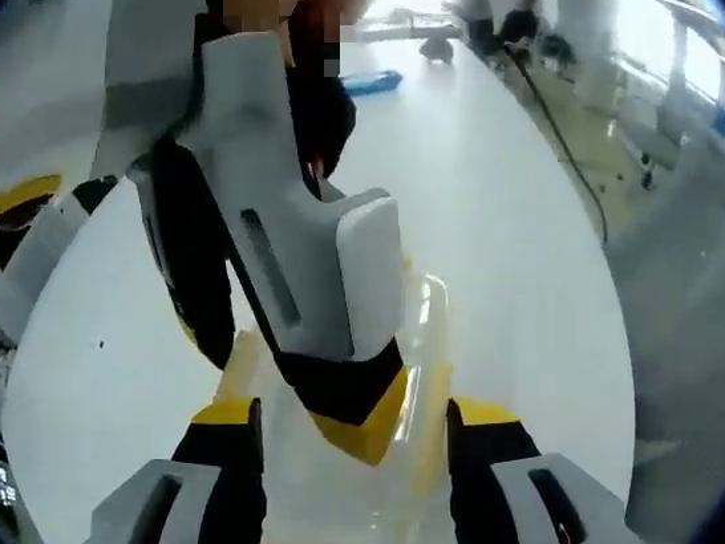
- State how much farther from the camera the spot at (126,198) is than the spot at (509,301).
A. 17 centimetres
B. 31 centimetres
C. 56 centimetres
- B.
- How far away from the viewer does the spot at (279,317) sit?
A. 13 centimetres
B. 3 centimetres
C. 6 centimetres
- C.
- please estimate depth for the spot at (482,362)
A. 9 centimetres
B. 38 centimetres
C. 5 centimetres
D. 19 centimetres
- D.
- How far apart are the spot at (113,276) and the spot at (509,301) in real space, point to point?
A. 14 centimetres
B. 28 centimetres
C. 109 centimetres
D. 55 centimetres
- D.
